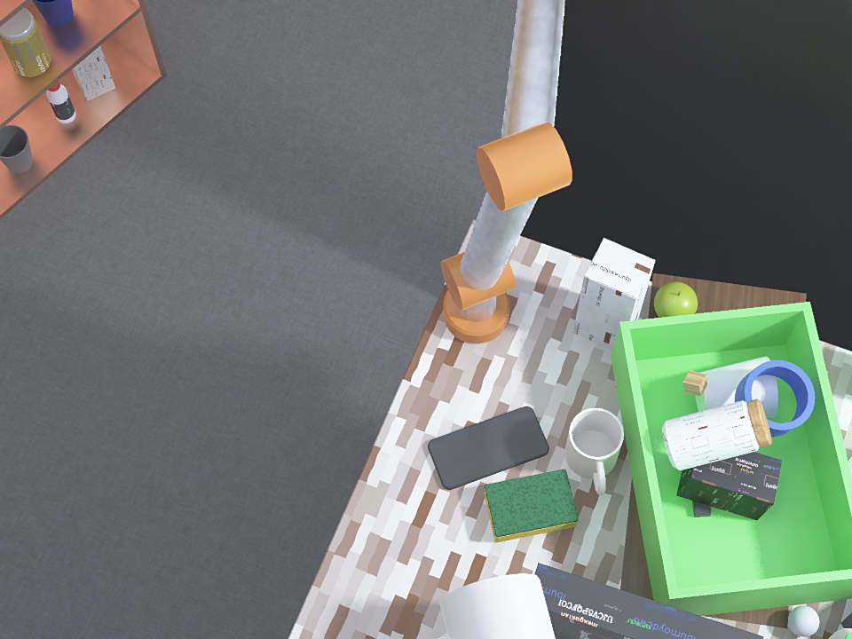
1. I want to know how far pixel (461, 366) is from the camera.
2.12 m
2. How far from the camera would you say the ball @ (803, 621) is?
1.93 m
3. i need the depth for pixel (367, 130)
3.34 m
